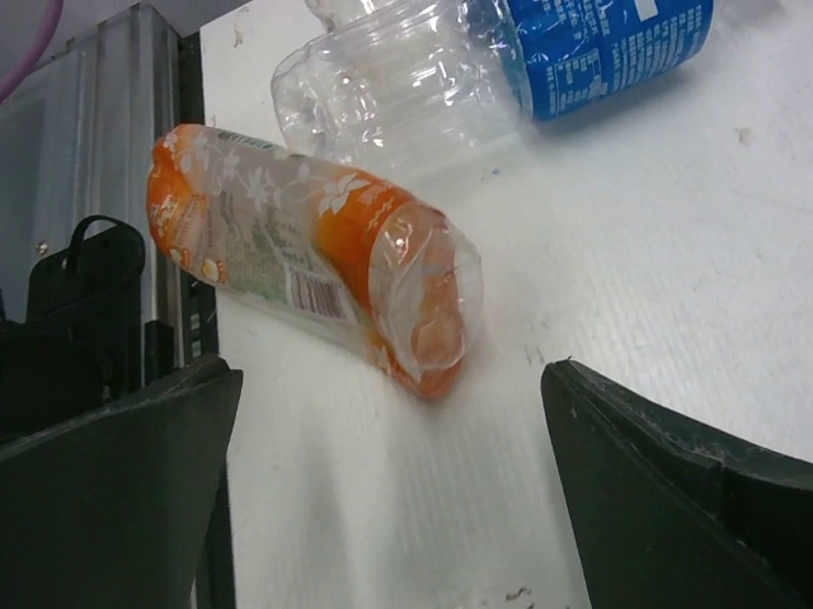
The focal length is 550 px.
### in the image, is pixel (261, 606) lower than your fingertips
Yes.

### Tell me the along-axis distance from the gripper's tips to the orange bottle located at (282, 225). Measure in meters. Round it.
Around 0.07m forward.

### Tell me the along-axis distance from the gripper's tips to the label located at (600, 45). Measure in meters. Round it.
Around 0.12m forward.

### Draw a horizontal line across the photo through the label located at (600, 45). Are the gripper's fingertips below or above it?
The gripper's fingertips appear below the label located at (600, 45) in the photo.

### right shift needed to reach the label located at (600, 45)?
yes

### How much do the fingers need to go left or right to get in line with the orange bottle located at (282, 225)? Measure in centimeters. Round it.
Should be 4cm left.

